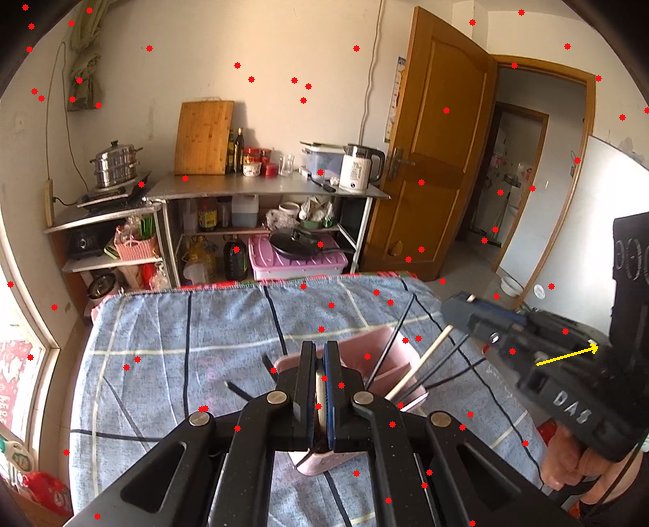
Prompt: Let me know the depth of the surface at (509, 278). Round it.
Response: 2.18 m

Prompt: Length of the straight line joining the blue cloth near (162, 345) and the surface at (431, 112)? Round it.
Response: 1.60 m

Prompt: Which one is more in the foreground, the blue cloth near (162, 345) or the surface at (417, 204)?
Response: The blue cloth near (162, 345)

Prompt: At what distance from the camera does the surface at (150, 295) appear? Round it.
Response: 0.44 m

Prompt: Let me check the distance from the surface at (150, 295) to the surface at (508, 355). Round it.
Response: 0.57 m

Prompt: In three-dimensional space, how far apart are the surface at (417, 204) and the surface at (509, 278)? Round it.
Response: 1.69 m

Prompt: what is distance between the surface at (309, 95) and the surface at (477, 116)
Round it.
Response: 1.12 m

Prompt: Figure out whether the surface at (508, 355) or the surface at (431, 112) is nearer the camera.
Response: The surface at (508, 355)

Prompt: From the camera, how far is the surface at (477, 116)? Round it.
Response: 1.15 m

